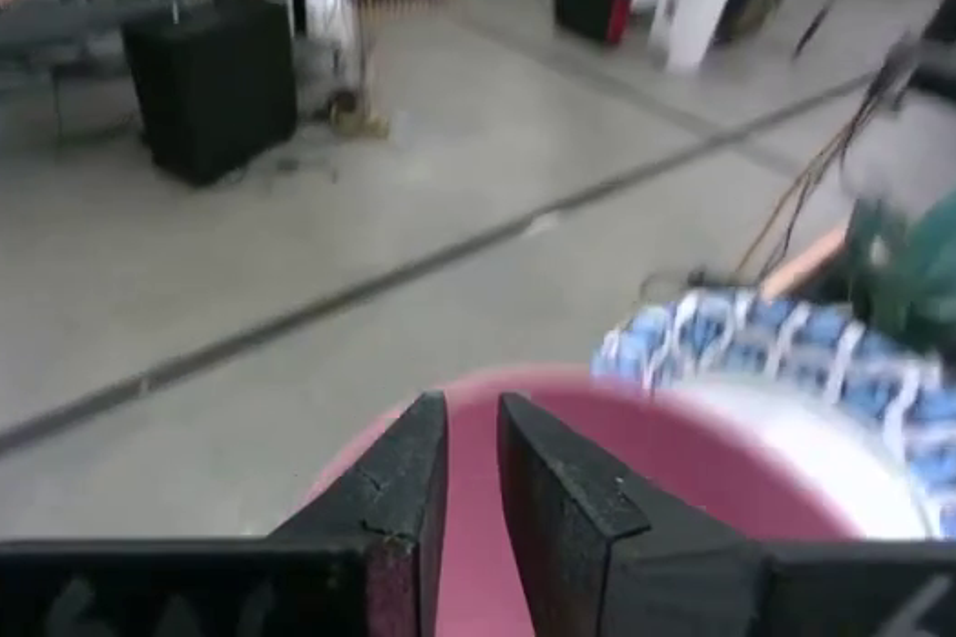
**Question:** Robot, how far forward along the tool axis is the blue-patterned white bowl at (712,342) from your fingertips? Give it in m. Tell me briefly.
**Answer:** Roughly 0.190 metres ahead of the tips.

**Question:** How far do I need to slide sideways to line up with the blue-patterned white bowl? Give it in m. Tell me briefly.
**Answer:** Something like 0.143 metres right.

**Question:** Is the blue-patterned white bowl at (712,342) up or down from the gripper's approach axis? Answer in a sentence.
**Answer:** It's down in the gripper's frame.

